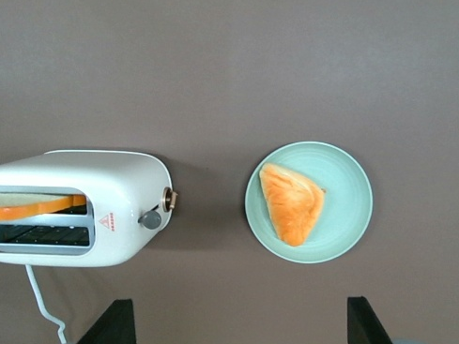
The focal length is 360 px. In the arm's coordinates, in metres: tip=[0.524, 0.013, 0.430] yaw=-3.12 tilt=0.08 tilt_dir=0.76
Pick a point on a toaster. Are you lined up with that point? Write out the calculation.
Toaster: pixel (123, 189)
Going straight down, the gripper lands at: (276, 157)
Gap right in the image ≈ -0.182 m
Gap up in the image ≈ -0.017 m
Image right, in the arm's axes = (cos(yaw), sin(yaw)) = (cos(-3.12), sin(-3.12)) = (-1.000, -0.022)
Image up, in the arm's axes = (-sin(yaw), cos(yaw)) = (0.022, -1.000)
Move = gap right · image right + gap up · image up = -0.182 · (-1.000, -0.022) + (-0.017) · (0.022, -1.000) = (0.182, 0.021) m
New position = tip + move = (0.524, 0.013) + (0.182, 0.021) = (0.706, 0.034) m
Length of the move = √(0.182² + 0.021²) = 0.183 m
Lined up (within 0.02 m)? 0.183 ≥ 0.02, so no
